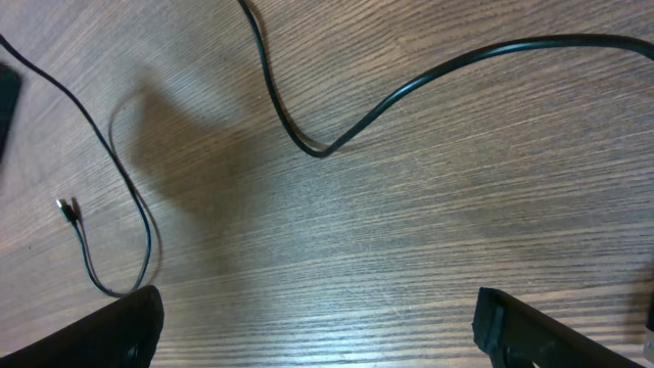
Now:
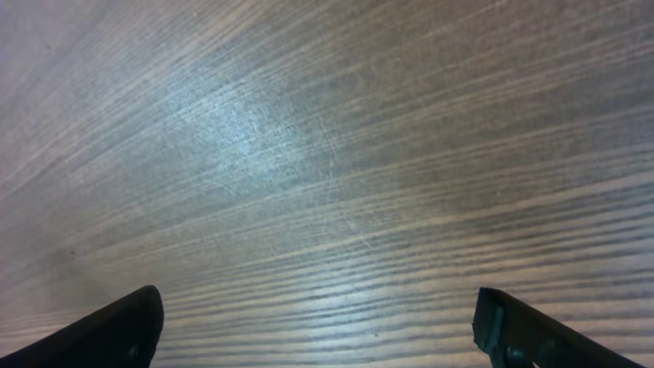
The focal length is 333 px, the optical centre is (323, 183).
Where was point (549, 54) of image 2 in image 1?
[577, 166]
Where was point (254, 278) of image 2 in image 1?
[286, 336]
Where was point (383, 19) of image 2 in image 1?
[428, 120]
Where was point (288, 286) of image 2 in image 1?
[319, 348]
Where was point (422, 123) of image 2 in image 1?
[459, 211]
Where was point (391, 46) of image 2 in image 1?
[434, 143]
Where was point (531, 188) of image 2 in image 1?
[561, 281]
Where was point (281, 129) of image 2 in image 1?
[327, 202]
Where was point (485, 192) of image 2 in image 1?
[516, 280]
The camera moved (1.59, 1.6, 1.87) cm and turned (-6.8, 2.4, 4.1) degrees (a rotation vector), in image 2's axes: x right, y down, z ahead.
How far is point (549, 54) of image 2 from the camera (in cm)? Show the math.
Match in image 1: (577, 166)
Lens distortion: small
Corrected for the turn = (577, 166) rotated by (6.8, -2.4, -4.1) degrees = (556, 110)
Shift in y = 110 - 54 = 56 px
Pixels from centre = 110 - 183 = -73 px
Depth = (focal length * move down - pixels from centre * move ahead) / shift = (333 * 1.6 - (-73) * 1.87) / 56 = (532.8 - (-136.51)) / 56 = 669.31 / 56 = 12.0 cm
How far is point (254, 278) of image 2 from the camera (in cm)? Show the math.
Match in image 1: (286, 336)
Lens distortion: small
Corrected for the turn = (286, 336) rotated by (6.8, -2.4, -4.1) degrees = (283, 294)
Shift in x = 283 - 254 = 29 px
Pixels from centre = 283 - 323 = -40 px
Depth = (focal length * move right - pixels from centre * move ahead) / shift = (333 * 1.59 - (-40) * 1.87) / 29 = (529.47 - (-74.8)) / 29 = 604.27 / 29 = 20.8 cm
